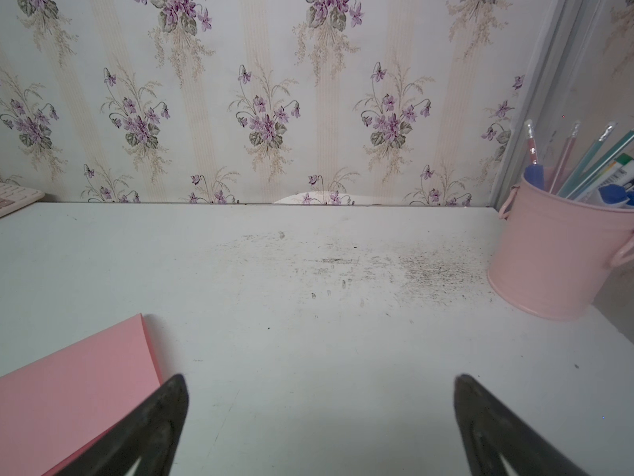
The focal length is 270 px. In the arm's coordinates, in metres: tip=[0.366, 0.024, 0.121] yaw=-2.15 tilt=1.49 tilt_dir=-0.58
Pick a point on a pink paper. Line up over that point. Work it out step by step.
Pink paper: pixel (13, 428)
Where the gripper would land: below the image
Gap right in the image: about -0.225 m
Gap up in the image: about 0.043 m
Image right, in the arm's axes = (cos(yaw), sin(yaw)) = (cos(-2.15), sin(-2.15)) = (-0.547, -0.837)
Image up, in the arm's axes = (-sin(yaw), cos(yaw)) = (0.837, -0.547)
Move = gap right * image right + gap up * image up = -0.225 * (-0.547, -0.837) + 0.043 * (0.837, -0.547) = (0.159, 0.165) m
New position = tip + move = (0.366, 0.024) + (0.159, 0.165) = (0.525, 0.189) m
Length of the move = sqrt(0.159^2 + 0.165^2) = 0.229 m
Already lined up (within 0.02 m)? 0.229 >= 0.02, so no
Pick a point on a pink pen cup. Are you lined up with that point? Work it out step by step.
Pink pen cup: pixel (565, 240)
Where the gripper would land: below the image
Gap right in the image: about 0.229 m
Gap up in the image: about 0.157 m
Image right, in the arm's axes = (cos(yaw), sin(yaw)) = (cos(-2.15), sin(-2.15)) = (-0.547, -0.837)
Image up, in the arm's axes = (-sin(yaw), cos(yaw)) = (0.837, -0.547)
Move = gap right * image right + gap up * image up = 0.229 * (-0.547, -0.837) + 0.157 * (0.837, -0.547) = (0.006, -0.278) m
New position = tip + move = (0.366, 0.024) + (0.006, -0.278) = (0.372, -0.254) m
Length of the move = sqrt(0.006^2 + (-0.278)^2) = 0.278 m
Lined up (within 0.02 m)? 0.278 >= 0.02, so no
